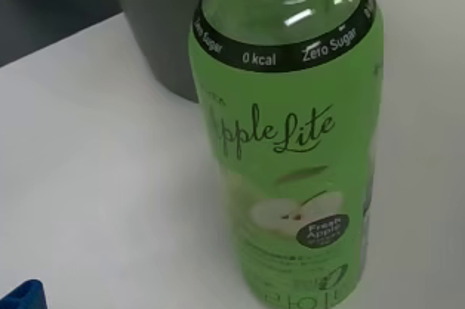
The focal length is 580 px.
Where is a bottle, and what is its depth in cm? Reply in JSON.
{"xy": [286, 62], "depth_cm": 16.2}
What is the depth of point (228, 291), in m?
0.292
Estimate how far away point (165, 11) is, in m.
0.319
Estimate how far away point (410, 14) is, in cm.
42.1
